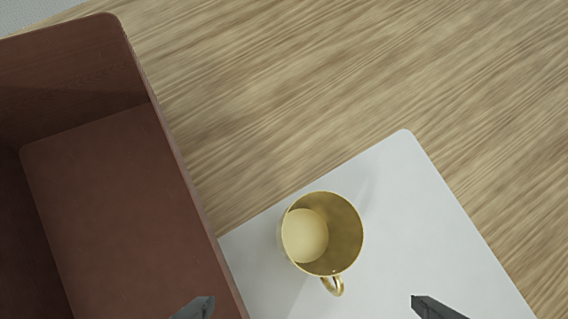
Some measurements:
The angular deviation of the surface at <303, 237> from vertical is 90 degrees.
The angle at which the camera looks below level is 73 degrees.
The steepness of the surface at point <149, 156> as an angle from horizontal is 0 degrees.
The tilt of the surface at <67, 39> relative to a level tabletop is 90 degrees.
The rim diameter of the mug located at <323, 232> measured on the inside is 92 millimetres.
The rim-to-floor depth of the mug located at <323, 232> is 110 millimetres.
